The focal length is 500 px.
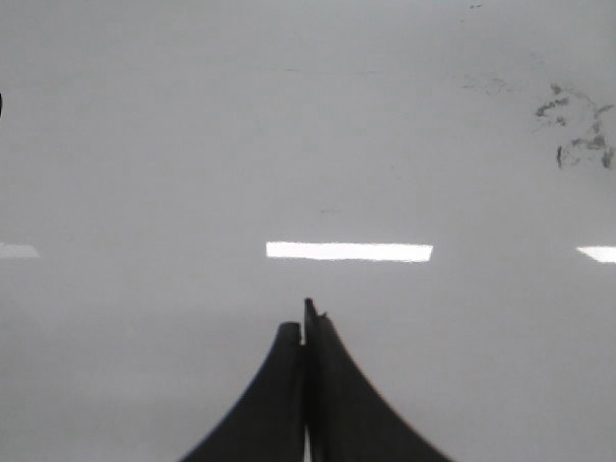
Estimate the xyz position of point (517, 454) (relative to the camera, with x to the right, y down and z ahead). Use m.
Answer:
(0.131, 0.139, 0.320)

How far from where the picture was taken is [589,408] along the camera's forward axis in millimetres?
323

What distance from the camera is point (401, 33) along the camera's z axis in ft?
1.15

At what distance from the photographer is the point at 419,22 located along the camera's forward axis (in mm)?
351

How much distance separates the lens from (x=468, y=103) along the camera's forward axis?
34.6cm

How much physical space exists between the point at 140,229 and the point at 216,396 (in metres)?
0.12

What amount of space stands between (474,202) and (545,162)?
55 mm

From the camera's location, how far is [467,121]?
0.34 m

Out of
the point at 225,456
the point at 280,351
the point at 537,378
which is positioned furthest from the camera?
the point at 537,378

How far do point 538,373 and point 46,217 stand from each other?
0.34 m

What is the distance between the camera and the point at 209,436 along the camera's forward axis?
0.233 feet

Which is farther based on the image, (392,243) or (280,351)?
(392,243)

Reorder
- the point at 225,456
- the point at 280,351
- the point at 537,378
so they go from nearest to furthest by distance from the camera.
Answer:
the point at 225,456, the point at 280,351, the point at 537,378

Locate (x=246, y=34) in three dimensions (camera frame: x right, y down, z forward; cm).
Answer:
(-4.3, -13.9, 35.1)

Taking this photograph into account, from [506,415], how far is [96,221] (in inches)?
11.64

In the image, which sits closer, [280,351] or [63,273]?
[280,351]

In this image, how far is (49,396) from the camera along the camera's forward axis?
32.5 cm

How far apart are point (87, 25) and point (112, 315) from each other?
20.3 centimetres

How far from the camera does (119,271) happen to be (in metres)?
0.33

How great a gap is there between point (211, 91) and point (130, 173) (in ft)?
0.26

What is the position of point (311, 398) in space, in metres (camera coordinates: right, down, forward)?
(0.001, 0.029, 0.089)

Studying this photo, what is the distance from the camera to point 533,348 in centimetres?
32.8

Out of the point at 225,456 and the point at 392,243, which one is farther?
the point at 392,243
